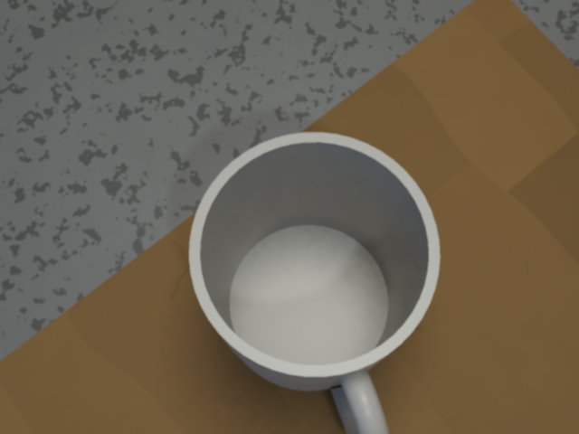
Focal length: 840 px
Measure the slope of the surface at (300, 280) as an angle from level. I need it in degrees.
0
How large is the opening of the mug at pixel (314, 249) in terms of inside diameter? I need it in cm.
7.3
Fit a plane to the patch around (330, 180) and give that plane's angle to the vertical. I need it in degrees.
1
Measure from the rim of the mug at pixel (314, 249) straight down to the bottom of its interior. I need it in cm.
10.2
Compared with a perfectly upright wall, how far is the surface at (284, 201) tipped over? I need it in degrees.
1
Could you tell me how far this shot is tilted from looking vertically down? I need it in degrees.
15
